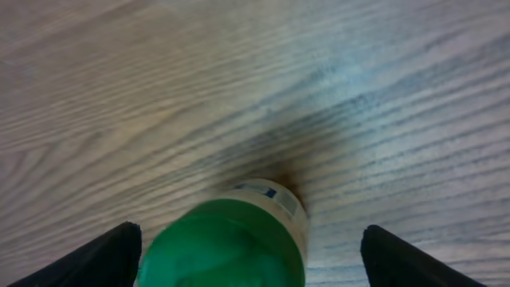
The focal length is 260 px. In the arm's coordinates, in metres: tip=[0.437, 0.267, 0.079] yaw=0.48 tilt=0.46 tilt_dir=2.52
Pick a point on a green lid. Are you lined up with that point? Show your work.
Green lid: pixel (227, 243)
Spot straight below the gripper: (252, 237)
Offset right in the image ≈ -0.007 m
Offset up in the image ≈ -0.001 m
Image right, in the arm's axes = (cos(yaw), sin(yaw)) = (cos(0.48), sin(0.48)) = (0.887, 0.462)
Image up, in the arm's axes = (-sin(yaw), cos(yaw)) = (-0.462, 0.887)
Move = offset right × image right + offset up × image up = -0.007 × (0.887, 0.462) + (-0.001) × (-0.462, 0.887) = (-0.006, -0.004) m
Goal = tip + move = (0.437, 0.267) + (-0.006, -0.004) = (0.431, 0.263) m
Distance to move = √((-0.006)² + (-0.004)²) = 0.007 m
Lined up (within 0.02 m)? 0.007 < 0.02, so yes
